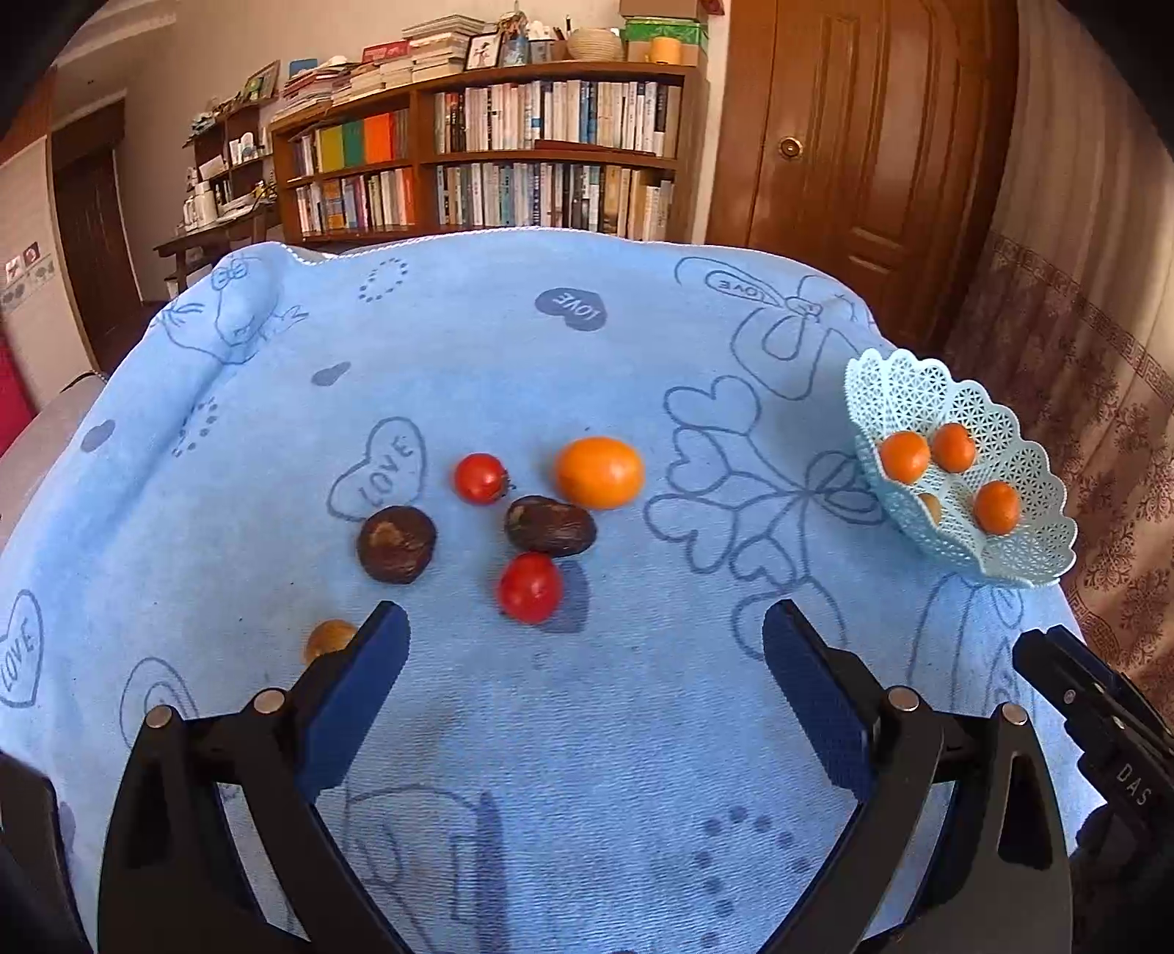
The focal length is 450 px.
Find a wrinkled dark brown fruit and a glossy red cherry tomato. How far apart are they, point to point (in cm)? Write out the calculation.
Wrinkled dark brown fruit: pixel (397, 541), depth ≈ 18.6 cm
Glossy red cherry tomato: pixel (527, 588), depth ≈ 17.5 cm
Offset in the image plane ≈ 6.2 cm
Depth offset = 18.6 - 17.5 = 1.1 cm
Straight-line distance = √(offset in the image plane² + depth offset²) = √(6.2² + 1.1²) = 6.3 cm
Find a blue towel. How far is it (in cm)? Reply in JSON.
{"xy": [596, 780], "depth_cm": 14.1}
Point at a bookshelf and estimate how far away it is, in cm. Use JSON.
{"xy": [425, 114], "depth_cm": 97.0}
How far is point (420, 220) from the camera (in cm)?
123.5
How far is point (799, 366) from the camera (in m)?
0.33
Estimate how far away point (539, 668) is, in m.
0.17
